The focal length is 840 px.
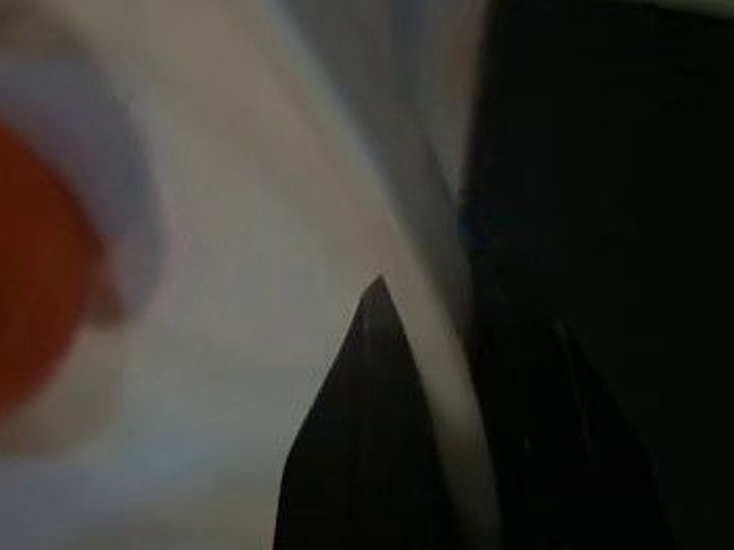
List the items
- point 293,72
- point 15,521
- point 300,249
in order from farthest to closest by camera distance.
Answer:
point 15,521, point 300,249, point 293,72

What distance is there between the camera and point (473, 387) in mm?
74

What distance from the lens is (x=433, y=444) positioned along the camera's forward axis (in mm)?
75

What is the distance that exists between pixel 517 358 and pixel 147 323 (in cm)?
9.0

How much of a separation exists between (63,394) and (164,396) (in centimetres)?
2.1

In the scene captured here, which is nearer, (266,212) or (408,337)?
(408,337)

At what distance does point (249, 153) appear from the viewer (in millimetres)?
119

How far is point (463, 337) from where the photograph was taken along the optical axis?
0.072 m

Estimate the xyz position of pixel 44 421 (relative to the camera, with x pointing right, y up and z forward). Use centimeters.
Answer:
(-6.1, -2.7, 16.2)

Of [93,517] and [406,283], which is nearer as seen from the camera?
[406,283]

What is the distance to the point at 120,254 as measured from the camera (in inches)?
5.64

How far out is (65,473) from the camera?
16.5 centimetres

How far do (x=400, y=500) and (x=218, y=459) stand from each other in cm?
8.7

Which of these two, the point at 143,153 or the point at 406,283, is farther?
the point at 143,153

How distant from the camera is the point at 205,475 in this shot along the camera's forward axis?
15.4 cm

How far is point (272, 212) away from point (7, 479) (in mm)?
89

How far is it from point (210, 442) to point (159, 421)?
11 millimetres

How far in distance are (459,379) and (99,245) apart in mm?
90

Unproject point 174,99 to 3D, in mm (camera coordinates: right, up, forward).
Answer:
(-28, 26, 121)

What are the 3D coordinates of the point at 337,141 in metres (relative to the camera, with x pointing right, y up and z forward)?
(-0.002, 0.010, 0.065)

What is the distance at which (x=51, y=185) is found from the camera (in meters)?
0.138

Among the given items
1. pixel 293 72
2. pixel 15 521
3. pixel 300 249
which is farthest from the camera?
pixel 15 521

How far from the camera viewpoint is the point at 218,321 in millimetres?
140
